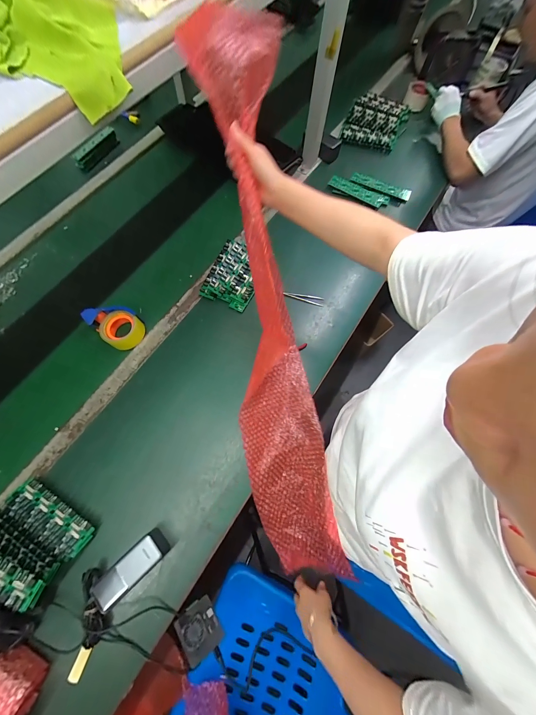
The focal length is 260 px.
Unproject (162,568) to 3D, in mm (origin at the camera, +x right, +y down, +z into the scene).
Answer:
(-218, 430, 521)

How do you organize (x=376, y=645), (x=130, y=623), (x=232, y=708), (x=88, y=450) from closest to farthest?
(x=130, y=623) < (x=88, y=450) < (x=232, y=708) < (x=376, y=645)

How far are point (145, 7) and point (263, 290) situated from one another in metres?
0.431

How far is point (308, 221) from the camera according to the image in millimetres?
459

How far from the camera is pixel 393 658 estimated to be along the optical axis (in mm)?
764

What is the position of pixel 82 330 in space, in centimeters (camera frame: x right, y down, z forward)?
(-47.8, -6.8, 64.9)

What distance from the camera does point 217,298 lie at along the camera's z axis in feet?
2.373

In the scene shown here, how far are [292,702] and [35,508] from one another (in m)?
0.830

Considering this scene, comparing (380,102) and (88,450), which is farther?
(380,102)

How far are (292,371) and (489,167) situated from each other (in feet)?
2.727

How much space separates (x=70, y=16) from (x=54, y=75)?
4.38 inches

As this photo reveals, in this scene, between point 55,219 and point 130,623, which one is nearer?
point 130,623

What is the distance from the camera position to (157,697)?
0.695 metres

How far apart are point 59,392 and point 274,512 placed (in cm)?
59.9

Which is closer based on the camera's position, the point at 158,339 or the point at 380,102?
the point at 158,339

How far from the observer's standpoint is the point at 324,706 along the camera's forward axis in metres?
0.675

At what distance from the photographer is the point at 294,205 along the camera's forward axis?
17.76 inches

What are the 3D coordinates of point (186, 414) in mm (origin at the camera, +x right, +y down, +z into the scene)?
(-232, 159, 718)

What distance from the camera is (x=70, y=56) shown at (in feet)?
1.038

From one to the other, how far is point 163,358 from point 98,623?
0.535 metres

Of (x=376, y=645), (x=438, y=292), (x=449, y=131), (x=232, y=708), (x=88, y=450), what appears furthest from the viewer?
(x=449, y=131)

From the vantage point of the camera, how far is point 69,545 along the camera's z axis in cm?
48.4

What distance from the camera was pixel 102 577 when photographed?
1.566 ft
